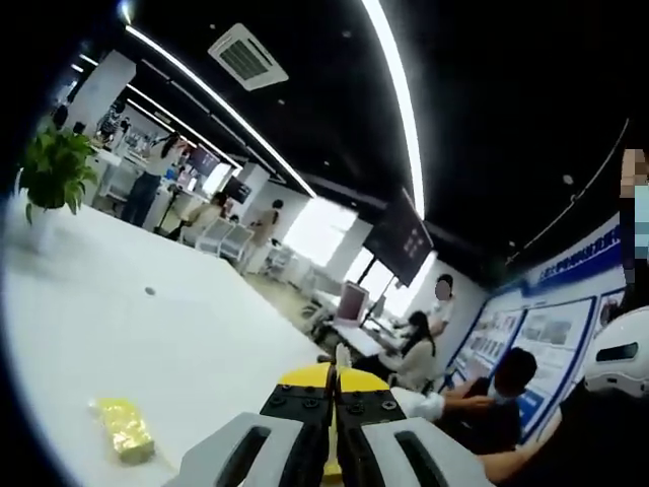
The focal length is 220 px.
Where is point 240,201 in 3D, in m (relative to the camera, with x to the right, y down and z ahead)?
(-1.730, -1.169, 3.547)

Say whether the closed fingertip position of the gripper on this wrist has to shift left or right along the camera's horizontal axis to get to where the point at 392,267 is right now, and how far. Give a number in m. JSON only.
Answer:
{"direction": "right", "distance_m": 0.315}

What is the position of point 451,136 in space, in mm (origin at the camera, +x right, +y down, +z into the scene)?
(1156, -1281, 1624)

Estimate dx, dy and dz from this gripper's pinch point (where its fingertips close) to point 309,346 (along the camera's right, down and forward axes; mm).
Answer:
(-113, 314, 792)

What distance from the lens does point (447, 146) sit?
1803 millimetres

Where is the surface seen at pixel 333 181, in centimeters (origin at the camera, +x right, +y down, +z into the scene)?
(-5.2, -191.4, 463.6)

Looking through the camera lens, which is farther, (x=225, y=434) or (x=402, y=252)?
(x=402, y=252)

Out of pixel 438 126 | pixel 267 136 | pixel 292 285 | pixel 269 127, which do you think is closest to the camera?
pixel 438 126

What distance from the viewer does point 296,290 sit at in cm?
520.7

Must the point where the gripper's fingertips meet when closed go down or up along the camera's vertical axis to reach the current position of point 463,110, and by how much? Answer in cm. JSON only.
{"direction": "up", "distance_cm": 136.4}

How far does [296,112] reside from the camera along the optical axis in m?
2.494

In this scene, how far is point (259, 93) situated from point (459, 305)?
5429mm

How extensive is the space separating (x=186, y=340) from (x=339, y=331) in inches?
28.58

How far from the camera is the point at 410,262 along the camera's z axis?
4.092 feet

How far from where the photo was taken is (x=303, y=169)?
4.852m

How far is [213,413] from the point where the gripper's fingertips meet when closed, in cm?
37.4

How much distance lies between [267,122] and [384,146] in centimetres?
223.5

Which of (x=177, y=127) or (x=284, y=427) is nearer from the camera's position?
(x=284, y=427)

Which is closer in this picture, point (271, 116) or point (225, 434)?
point (225, 434)

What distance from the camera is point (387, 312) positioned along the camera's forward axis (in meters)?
4.508

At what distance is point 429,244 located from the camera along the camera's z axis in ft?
4.305

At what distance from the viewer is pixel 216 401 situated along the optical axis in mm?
330

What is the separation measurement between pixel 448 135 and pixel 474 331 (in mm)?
3513

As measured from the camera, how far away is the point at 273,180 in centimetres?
608.5

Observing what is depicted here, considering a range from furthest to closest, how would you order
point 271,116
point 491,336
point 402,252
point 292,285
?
1. point 292,285
2. point 271,116
3. point 491,336
4. point 402,252

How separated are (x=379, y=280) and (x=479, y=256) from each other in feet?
7.535

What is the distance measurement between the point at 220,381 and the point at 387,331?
1.702m
